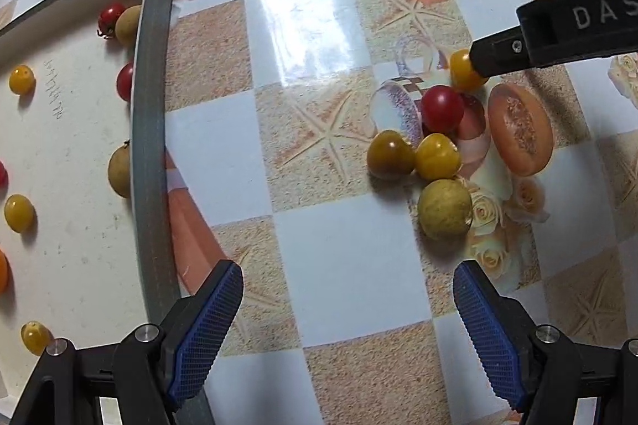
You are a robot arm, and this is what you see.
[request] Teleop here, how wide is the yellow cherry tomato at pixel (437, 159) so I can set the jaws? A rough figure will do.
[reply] About 2 centimetres, judging by the image.
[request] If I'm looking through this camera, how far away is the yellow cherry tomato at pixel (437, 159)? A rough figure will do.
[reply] 15 centimetres or so.
